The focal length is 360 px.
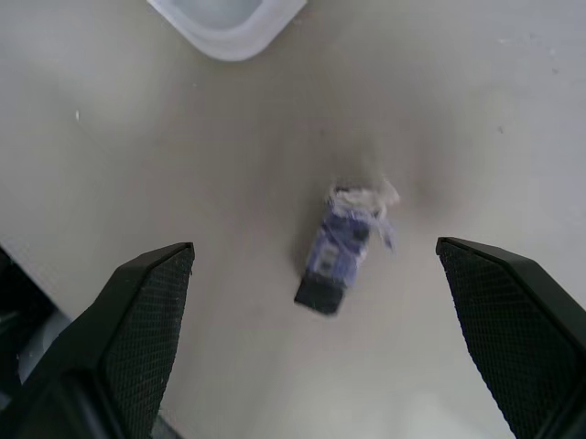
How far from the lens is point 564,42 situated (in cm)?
10.4

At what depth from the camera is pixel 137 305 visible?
0.066m

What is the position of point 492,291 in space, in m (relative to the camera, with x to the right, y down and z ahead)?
(0.044, 0.016, 0.077)

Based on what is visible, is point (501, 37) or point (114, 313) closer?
point (114, 313)

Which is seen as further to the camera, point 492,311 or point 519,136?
point 519,136

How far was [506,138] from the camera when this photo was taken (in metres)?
0.108

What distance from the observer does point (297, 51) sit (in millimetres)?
118

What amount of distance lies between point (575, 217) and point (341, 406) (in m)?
0.097

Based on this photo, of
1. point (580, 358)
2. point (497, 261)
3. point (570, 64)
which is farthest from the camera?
point (570, 64)

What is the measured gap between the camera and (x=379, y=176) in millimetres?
117

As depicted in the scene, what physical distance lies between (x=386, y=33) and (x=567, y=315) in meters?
0.091

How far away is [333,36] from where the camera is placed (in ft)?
0.377

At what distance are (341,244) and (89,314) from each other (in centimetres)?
7.0

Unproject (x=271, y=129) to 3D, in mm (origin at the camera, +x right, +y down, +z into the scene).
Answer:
(-6, -31, 124)

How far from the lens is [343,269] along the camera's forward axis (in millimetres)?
110

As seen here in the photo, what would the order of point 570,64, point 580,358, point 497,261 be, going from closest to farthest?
point 580,358 → point 497,261 → point 570,64

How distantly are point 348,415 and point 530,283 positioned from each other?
86mm

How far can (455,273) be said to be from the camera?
0.094 metres

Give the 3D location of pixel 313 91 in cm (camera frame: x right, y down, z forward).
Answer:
(0.8, -4.2, 11.8)

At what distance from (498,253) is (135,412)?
0.081 m

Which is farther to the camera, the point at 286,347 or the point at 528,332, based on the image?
the point at 286,347

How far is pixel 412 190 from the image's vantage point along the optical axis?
0.114 m

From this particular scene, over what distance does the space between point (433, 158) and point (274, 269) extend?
6.4cm
